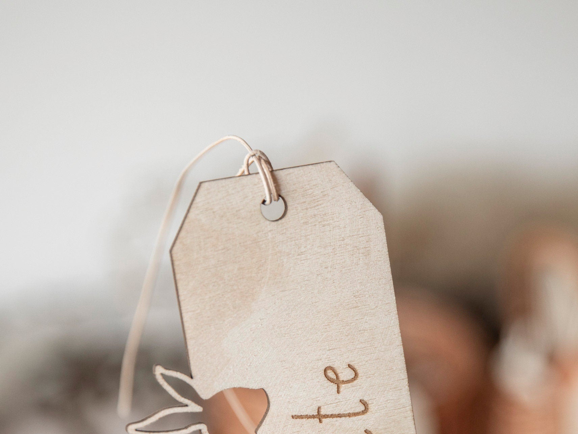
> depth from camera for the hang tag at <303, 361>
21.2 cm
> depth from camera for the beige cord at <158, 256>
23.6 cm
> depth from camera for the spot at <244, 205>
20.5 cm
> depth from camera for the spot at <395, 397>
21.5 cm
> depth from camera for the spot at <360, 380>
21.4 cm
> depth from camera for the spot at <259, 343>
21.0 cm
